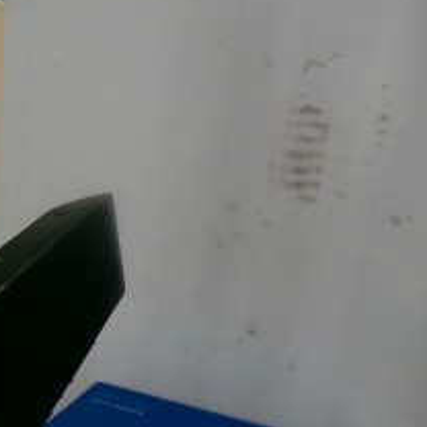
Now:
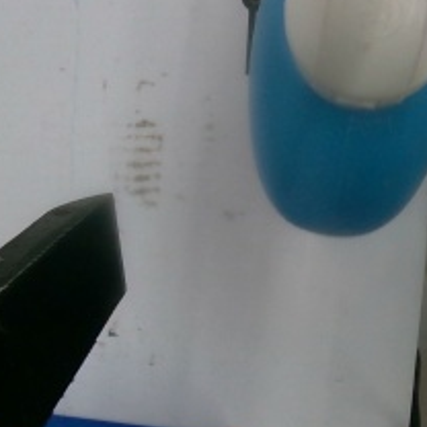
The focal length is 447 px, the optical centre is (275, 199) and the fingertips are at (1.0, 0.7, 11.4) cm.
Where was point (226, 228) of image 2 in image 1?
[391, 233]
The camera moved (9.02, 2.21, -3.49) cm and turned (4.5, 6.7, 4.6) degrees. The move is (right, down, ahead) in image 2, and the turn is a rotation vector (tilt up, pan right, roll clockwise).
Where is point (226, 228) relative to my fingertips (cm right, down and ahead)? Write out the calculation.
Same point in image 1: (391, 233)
Lens distortion: small
With the camera's turn undone = (391, 233) rotated by (-4.5, -6.7, -4.6) degrees = (341, 260)
Shift in x = 341 - 226 = 115 px
Pixels from centre = 341 - 275 = 66 px
Depth = (focal length × move right - pixels from centre × move ahead) / shift = (447 × 9.02 - 66 × (-3.49)) / 115 = (4031.94 - (-230.34)) / 115 = 4262.28 / 115 = 37.1 cm
Right of the camera = (x - centre x) × depth / focal length = (226 - 275) × 37.1 / 447 = -4.1 cm
Down from the camera = (y - centre y) × depth / focal length = (228 - 199) × 37.1 / 447 = 2.4 cm
Offset = (right, down, depth) - fingertips = (-4.1, 2.4, 37.1) - (1.0, 0.7, 11.4) = (-5.1, 1.7, 25.7) cm
Is that point where the fingertips would close? no
